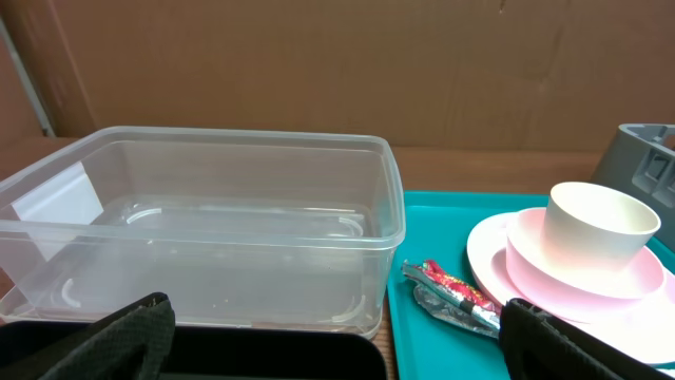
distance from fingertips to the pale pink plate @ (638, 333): 0.305 metres
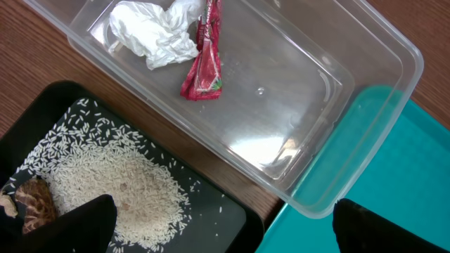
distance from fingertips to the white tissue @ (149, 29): 0.195 metres
